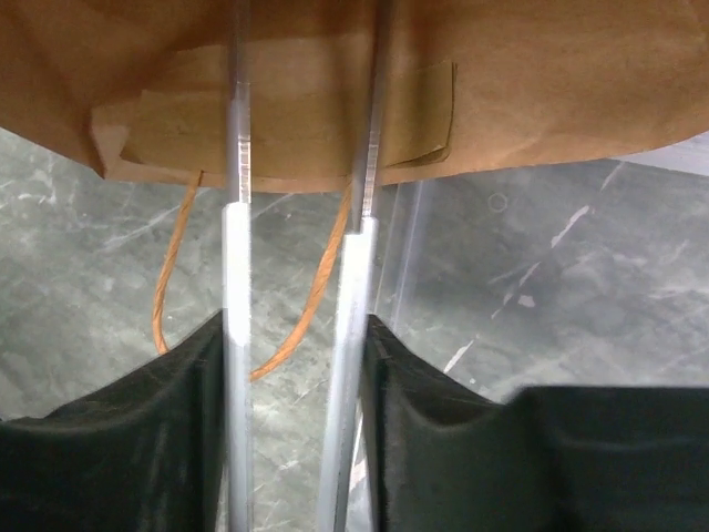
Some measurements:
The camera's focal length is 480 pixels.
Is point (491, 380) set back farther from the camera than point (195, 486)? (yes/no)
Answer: yes
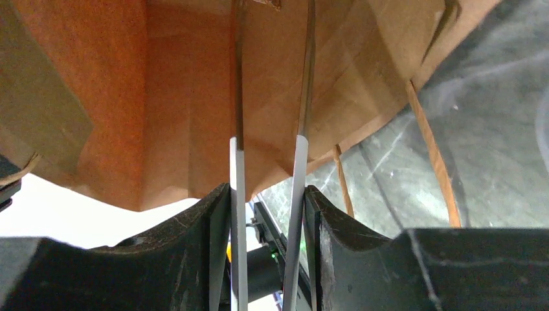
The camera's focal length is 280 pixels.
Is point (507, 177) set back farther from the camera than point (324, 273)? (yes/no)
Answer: yes
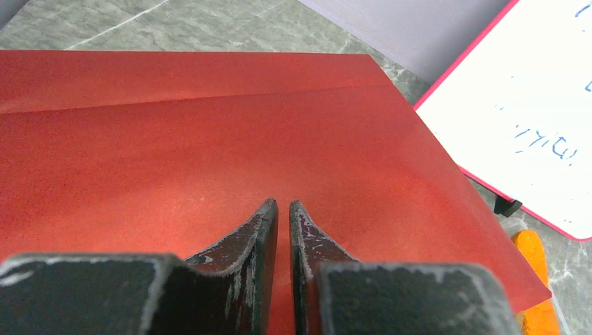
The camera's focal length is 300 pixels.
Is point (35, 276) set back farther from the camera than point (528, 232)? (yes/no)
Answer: no
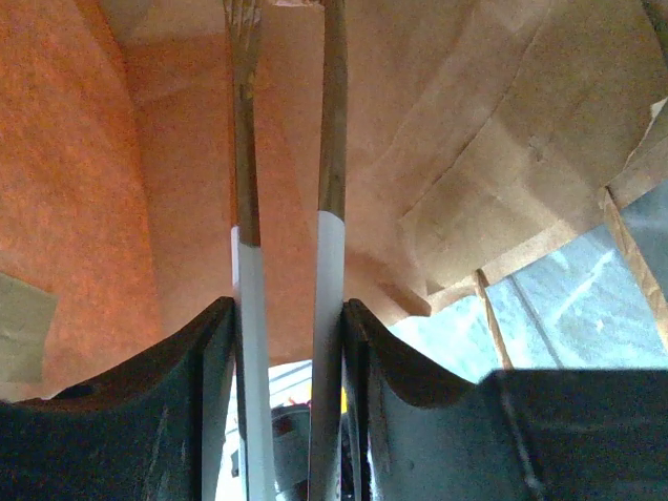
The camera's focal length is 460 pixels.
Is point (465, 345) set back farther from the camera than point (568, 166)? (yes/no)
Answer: yes
